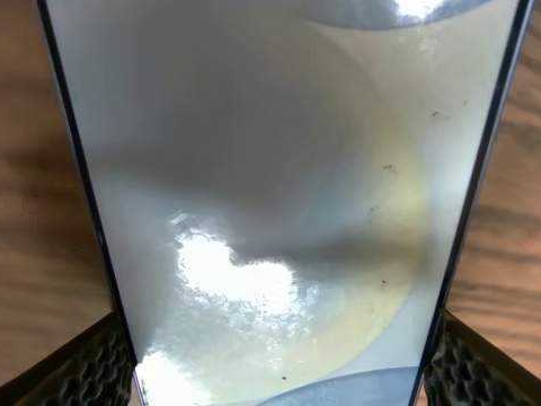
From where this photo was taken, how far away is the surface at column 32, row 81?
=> 0.067 m
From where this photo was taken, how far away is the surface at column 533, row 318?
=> 0.099 m
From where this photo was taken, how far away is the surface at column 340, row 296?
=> 0.090 m
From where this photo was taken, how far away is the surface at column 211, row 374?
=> 0.102 m
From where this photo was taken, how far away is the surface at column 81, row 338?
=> 0.073 m
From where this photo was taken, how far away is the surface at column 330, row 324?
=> 0.094 m
